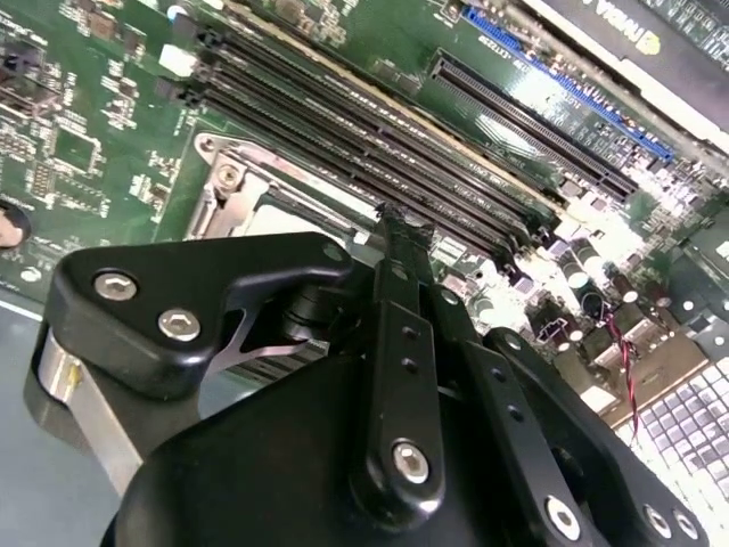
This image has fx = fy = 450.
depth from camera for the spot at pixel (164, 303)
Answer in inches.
Approximately 2.9 inches.

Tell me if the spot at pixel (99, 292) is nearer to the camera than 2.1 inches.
No.

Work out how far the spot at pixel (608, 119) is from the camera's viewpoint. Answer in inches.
Approximately 6.3 inches.

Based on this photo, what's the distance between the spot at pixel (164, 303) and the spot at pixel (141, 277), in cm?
Approximately 0.7 centimetres.

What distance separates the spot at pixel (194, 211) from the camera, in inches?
Approximately 7.3 inches.

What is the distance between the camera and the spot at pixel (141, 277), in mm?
Approximately 77 millimetres.

